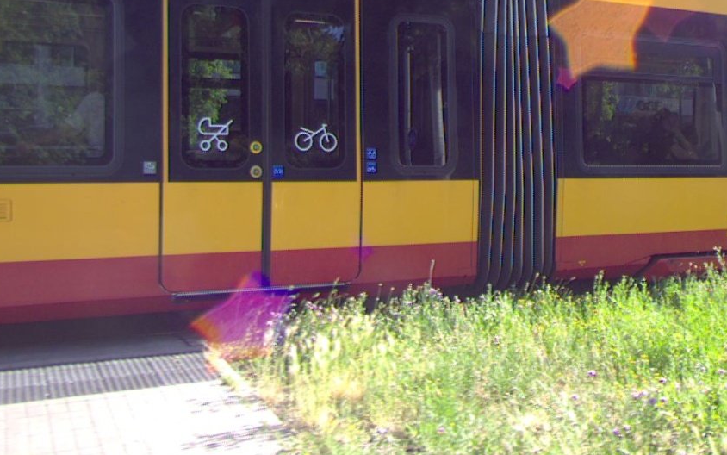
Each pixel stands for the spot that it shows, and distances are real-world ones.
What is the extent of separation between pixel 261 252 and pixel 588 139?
330cm

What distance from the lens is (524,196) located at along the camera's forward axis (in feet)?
24.2

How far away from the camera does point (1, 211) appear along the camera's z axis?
19.6 ft

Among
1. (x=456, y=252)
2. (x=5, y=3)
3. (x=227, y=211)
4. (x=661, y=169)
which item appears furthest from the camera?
(x=661, y=169)

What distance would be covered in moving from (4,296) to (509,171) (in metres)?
4.00

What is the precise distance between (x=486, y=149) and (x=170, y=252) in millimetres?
2684

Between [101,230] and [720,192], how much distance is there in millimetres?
5795

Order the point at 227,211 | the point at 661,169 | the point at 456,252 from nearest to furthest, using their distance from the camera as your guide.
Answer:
the point at 227,211 < the point at 456,252 < the point at 661,169

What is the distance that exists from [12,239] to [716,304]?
16.6 ft

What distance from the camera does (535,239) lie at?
24.6 ft

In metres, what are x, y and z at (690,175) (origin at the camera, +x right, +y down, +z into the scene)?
(3.24, -0.48, 8.08)

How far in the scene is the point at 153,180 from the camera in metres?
6.28

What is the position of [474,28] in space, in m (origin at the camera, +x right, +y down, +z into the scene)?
(0.96, -1.65, 7.19)

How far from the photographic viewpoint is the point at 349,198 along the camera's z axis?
22.4 ft

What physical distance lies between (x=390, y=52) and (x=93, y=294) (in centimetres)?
291

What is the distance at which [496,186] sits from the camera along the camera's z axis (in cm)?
728

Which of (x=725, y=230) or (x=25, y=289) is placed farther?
(x=725, y=230)

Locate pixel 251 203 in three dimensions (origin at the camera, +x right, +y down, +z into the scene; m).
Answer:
(-0.82, -0.18, 6.56)

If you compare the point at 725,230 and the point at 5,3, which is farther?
the point at 725,230

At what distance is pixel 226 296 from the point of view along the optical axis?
6.66 m

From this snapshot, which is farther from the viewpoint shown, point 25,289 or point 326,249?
point 326,249

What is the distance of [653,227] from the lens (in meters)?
7.98

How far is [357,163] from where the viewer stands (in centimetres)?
685
